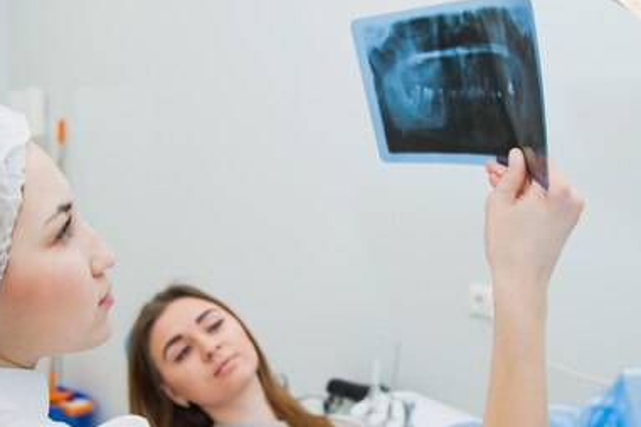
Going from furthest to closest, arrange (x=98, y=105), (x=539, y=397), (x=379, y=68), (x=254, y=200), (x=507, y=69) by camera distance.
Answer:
(x=98, y=105) > (x=254, y=200) > (x=379, y=68) > (x=507, y=69) > (x=539, y=397)

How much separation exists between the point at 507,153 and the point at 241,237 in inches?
66.3

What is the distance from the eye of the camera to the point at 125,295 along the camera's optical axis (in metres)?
3.29

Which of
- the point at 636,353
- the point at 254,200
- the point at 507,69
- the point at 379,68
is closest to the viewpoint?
the point at 507,69

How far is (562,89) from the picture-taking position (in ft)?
6.04

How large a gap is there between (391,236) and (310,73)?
54 centimetres

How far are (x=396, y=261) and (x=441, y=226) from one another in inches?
7.2

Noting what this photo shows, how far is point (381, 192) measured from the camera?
7.27ft

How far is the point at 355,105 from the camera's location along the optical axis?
2260 millimetres

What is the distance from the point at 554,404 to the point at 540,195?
3.56 feet

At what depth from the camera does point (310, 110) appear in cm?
239

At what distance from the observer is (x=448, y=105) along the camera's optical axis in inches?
46.3

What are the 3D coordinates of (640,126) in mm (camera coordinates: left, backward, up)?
(-662, -1717, 179)

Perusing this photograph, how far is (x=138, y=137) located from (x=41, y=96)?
76 cm

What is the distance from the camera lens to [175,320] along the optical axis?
5.81 ft

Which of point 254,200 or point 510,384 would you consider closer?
point 510,384

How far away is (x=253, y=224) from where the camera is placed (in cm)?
263

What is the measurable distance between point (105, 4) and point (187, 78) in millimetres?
673

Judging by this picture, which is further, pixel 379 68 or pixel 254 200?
pixel 254 200

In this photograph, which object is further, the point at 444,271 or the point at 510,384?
the point at 444,271

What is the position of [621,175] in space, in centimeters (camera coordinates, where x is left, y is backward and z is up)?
(-64, -175, 8)

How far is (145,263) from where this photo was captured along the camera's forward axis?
10.3 ft

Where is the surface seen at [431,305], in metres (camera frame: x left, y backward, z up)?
(-0.29, -2.12, -0.24)
